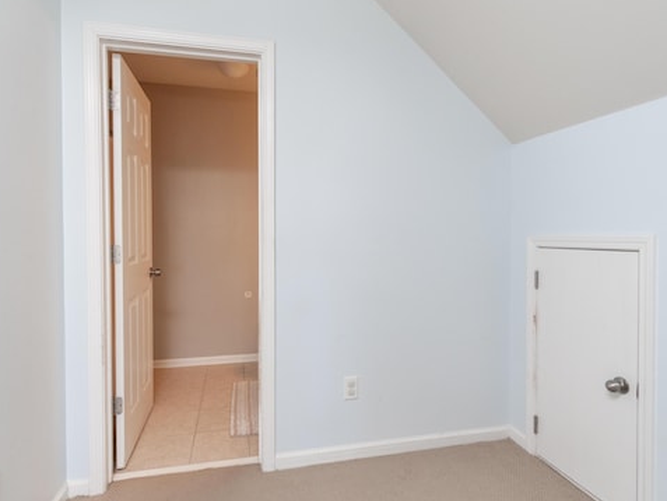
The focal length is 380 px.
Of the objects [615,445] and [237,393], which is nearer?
[615,445]

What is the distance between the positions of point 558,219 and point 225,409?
2300mm

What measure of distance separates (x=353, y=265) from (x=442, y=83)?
111 centimetres

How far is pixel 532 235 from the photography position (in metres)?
2.04

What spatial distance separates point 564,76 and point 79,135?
6.90ft

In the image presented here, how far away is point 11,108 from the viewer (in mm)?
1247

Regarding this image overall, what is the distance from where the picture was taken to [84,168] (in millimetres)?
1632

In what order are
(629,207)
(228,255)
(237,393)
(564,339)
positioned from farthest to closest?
(228,255)
(237,393)
(564,339)
(629,207)

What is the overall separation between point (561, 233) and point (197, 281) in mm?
2858

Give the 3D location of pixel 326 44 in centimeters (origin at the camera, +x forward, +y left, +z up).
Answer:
(187, 4, 104)

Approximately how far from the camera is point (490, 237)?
85.0 inches

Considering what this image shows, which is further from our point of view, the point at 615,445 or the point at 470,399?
the point at 470,399

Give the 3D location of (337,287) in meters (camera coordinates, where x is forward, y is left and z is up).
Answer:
(1.93, -0.02, -0.19)

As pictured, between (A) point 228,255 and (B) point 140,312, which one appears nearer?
(B) point 140,312

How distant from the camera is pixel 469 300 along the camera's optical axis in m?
2.14

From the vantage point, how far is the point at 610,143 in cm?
159

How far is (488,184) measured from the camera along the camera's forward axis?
2.15 m

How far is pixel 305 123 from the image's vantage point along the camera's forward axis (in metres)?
1.85

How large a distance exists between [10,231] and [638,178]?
90.5 inches

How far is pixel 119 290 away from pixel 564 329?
2.17 meters

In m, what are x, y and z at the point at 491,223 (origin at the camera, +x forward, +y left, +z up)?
(2.16, -0.89, 0.16)

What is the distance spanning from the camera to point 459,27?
175 centimetres

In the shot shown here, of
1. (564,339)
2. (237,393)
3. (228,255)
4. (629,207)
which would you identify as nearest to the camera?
(629,207)
